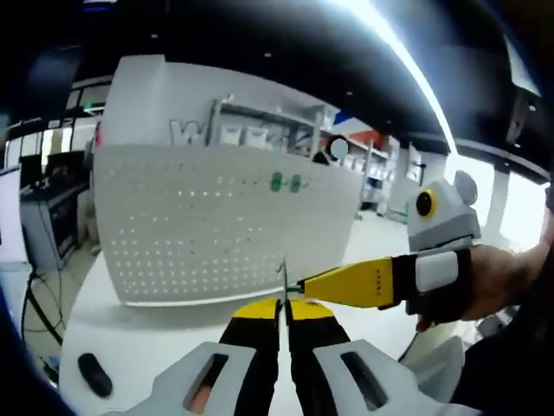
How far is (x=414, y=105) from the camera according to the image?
2.355 metres

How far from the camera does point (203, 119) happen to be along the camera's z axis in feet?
7.627

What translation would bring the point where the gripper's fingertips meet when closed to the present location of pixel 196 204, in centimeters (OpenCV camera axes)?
(-16.0, -6.5, 20.6)

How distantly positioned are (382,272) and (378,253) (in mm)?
937

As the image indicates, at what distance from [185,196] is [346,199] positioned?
1.462 ft

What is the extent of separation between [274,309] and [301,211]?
380 millimetres

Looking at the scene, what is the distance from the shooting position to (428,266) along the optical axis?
75 millimetres

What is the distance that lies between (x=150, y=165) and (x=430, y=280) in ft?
1.282

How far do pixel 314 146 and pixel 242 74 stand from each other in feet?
5.556

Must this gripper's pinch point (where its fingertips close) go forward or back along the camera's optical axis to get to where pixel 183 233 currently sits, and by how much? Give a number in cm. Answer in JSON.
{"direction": "forward", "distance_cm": 21.0}

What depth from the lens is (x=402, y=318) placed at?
1.303ft

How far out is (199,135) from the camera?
2.377 metres

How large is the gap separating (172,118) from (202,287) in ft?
8.733

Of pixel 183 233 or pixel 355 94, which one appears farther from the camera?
pixel 355 94

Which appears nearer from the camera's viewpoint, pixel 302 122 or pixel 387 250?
pixel 387 250

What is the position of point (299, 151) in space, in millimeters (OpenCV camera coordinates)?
(318, -1005, 2951)

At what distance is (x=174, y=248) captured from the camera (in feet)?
1.086

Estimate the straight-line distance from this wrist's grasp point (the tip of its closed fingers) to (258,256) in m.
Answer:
0.326

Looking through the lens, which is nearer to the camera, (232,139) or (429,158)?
(232,139)

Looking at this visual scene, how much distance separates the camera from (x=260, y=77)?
2483 mm

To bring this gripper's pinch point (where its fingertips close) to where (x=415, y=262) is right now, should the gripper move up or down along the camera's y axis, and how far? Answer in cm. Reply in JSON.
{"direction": "up", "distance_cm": 2.2}

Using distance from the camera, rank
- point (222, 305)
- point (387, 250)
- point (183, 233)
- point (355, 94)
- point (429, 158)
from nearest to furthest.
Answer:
point (183, 233), point (222, 305), point (387, 250), point (355, 94), point (429, 158)

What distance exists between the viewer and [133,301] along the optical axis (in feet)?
0.993

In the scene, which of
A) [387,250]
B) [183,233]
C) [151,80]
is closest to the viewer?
[183,233]

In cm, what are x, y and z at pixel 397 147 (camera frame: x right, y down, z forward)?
(339.5, -183.8, 429.4)

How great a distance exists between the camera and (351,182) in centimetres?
52.9

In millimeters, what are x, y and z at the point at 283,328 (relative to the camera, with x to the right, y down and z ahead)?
(8, 275, 370)
